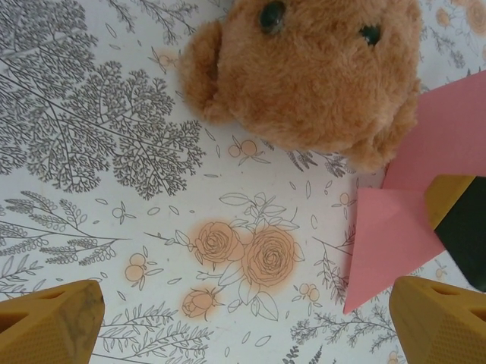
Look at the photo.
- Which way should I jog the tool to line it up with the teddy bear, left or right?
- Right
- In the eye-in-hand camera, how far vertically is the teddy bear from the gripper's approach line in millimeters?
- 60 millimetres up
- After a 60 millimetres push forward along its pointing axis, is the end effector still shy of the teddy bear? True or false?
- True
